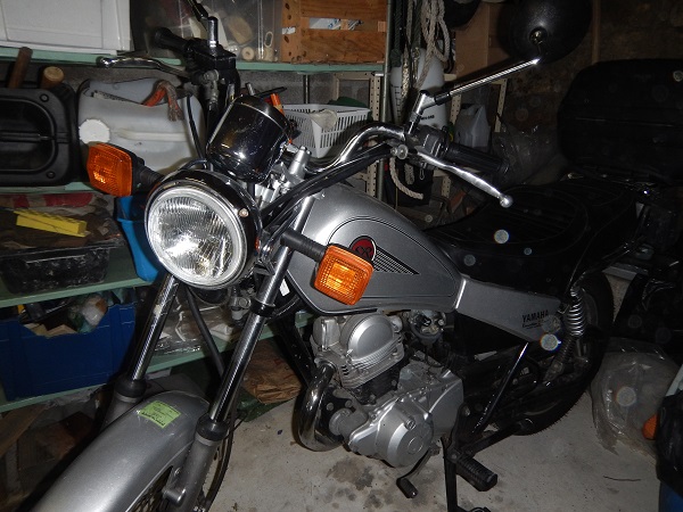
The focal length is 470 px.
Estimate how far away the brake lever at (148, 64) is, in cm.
88.5
